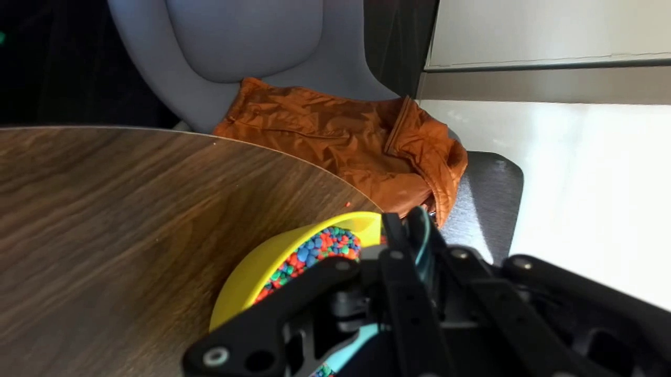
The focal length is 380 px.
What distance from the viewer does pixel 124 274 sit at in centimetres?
20.3

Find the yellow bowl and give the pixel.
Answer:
(236, 280)

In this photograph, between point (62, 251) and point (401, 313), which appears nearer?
point (401, 313)

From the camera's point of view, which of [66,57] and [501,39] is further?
[501,39]

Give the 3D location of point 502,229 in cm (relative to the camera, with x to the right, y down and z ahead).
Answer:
(66.4, 15.3, 155.2)

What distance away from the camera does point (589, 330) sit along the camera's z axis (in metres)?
0.103

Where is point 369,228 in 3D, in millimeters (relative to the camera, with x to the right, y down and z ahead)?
(23, 27, 280)

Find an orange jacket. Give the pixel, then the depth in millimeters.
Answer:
(341, 135), 864 millimeters

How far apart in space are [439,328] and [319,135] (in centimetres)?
78.2

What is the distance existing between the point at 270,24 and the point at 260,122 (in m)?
0.275

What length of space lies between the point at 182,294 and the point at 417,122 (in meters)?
0.739

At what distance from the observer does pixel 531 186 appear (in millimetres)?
1749

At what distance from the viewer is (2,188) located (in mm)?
163

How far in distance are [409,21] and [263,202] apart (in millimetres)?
2064

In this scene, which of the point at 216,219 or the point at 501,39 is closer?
the point at 216,219

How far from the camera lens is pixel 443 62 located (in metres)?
2.151

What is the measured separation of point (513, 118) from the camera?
1.805 meters

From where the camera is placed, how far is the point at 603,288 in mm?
109

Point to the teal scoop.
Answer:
[354, 345]

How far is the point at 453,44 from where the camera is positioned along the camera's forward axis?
209.1cm
